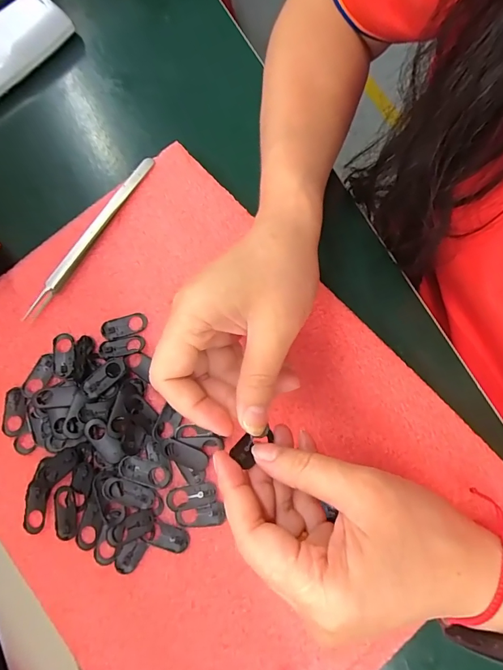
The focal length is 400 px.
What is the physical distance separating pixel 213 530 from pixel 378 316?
0.178 metres

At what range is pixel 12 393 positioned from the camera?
27.2 centimetres

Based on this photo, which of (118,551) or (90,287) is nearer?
(118,551)

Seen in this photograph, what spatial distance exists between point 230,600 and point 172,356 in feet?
0.507

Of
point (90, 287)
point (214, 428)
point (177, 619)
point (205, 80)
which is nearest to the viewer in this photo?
point (214, 428)

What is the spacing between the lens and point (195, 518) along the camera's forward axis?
0.813 feet

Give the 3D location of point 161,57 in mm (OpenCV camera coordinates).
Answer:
(-79, -246, 357)

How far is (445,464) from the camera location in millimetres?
249

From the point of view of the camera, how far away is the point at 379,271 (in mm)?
292

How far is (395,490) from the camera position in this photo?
175 millimetres

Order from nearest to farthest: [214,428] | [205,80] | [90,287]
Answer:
[214,428] → [90,287] → [205,80]

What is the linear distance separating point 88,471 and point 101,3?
1.416ft

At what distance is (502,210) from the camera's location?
19.3 cm

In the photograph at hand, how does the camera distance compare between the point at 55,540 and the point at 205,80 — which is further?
the point at 205,80

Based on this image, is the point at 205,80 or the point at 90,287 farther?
the point at 205,80

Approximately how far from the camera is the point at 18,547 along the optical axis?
9.80 inches

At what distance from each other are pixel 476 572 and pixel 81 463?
8.59 inches

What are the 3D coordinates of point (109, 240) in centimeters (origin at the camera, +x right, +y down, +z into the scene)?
(-10.6, -7.1, 30.0)

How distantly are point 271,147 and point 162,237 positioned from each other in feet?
0.339

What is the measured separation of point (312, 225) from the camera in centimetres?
21.7

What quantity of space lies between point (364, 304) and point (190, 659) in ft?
0.797

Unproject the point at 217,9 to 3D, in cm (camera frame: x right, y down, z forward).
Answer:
(-3.0, -28.6, 35.4)

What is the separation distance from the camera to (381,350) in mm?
266
